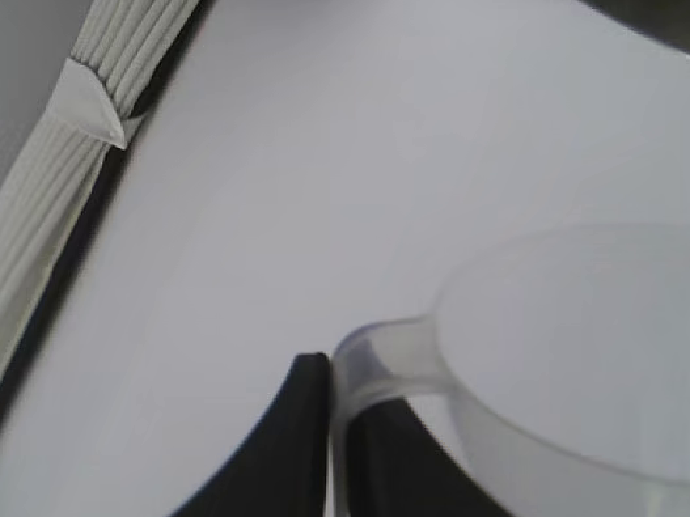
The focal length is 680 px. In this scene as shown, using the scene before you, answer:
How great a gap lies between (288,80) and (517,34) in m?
0.242

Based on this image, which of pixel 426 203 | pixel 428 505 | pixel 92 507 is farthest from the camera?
pixel 92 507

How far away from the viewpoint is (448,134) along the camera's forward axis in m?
0.546

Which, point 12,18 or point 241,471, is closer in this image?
point 241,471

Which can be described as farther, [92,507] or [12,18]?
[12,18]

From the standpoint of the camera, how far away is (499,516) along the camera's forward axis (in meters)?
0.073

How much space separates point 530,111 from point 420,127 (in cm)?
9.4

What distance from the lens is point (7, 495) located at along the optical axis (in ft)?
2.396

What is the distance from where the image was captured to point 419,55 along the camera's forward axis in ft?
1.938

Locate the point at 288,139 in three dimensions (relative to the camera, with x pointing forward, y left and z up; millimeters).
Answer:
(652, 55, 115)

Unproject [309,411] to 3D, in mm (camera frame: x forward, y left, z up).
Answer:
(98, 5, -22)

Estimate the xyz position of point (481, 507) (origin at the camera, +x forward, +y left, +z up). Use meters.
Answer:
(0.076, -0.015, -0.028)

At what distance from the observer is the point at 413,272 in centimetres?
52.3

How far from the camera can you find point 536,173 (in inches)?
19.37

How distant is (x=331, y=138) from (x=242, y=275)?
151mm

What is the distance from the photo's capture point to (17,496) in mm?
718

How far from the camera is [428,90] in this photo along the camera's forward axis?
1.875 ft

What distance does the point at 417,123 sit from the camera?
56.8 cm

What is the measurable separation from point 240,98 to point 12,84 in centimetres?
32.3

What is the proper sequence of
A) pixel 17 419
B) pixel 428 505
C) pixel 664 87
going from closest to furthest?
pixel 428 505 → pixel 664 87 → pixel 17 419

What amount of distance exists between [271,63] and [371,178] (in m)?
0.215

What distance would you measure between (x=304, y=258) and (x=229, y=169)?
160 mm

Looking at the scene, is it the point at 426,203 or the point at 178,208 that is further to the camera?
the point at 178,208
